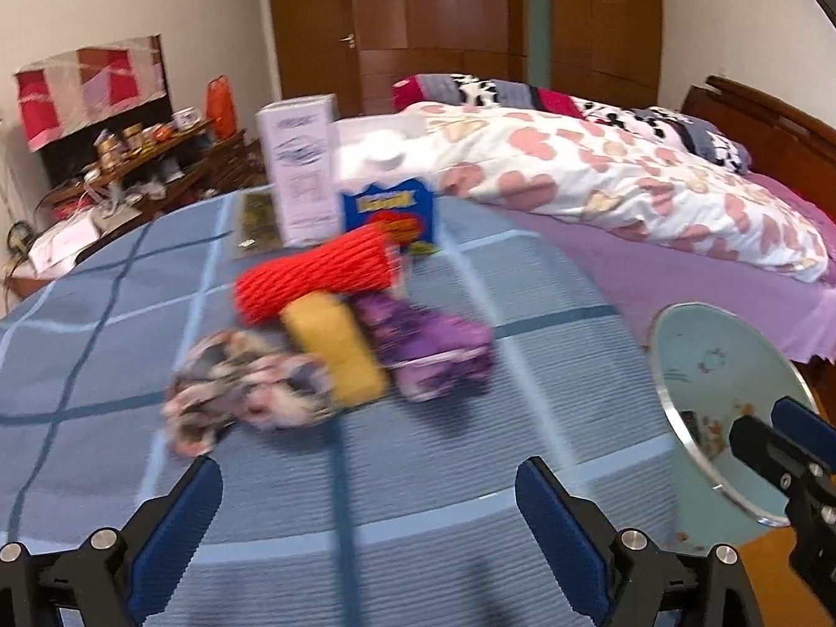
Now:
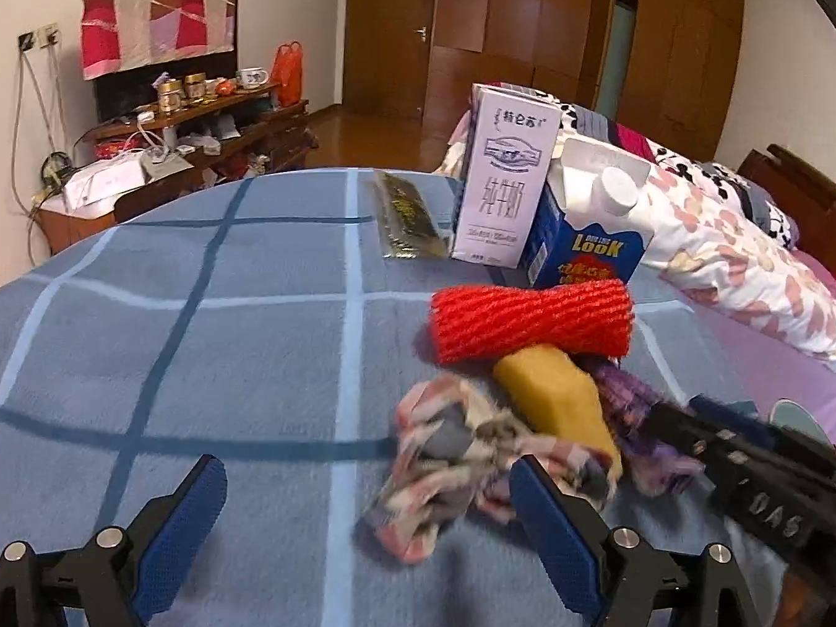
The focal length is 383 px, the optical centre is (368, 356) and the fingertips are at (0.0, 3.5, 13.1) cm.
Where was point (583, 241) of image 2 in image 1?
[366, 202]
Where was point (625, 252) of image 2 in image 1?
[419, 198]
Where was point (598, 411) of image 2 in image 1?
[347, 334]
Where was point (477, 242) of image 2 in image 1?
[301, 229]
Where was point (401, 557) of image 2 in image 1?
[176, 450]
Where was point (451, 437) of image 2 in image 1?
[202, 365]
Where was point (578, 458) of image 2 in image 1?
[292, 366]
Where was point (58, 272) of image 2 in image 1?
[15, 319]
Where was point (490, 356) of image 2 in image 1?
[276, 312]
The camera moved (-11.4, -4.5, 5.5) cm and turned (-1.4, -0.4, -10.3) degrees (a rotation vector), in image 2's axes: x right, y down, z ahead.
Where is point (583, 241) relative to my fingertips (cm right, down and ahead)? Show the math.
Match in image 1: (366, 202)
Lens distortion: too large to triangulate
Depth by eye ≈ 21.0 cm
Right of the camera ≈ 13.8 cm
Down from the camera ≈ -7.4 cm
From the fingertips = (right, down, depth) - fingertips = (13.8, -7.4, 21.0) - (0.0, 3.5, 13.1) = (13.8, -10.9, 7.9) cm
Between the fingers? no
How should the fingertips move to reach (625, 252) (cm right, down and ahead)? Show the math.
Match in image 1: (419, 198)
Lens distortion: too large to triangulate
Depth by eye ≈ 20.9 cm
Right of the camera ≈ 17.4 cm
Down from the camera ≈ -7.0 cm
From the fingertips = (right, down, depth) - fingertips = (17.4, -7.0, 20.9) - (0.0, 3.5, 13.1) = (17.4, -10.5, 7.8) cm
Between the fingers? no
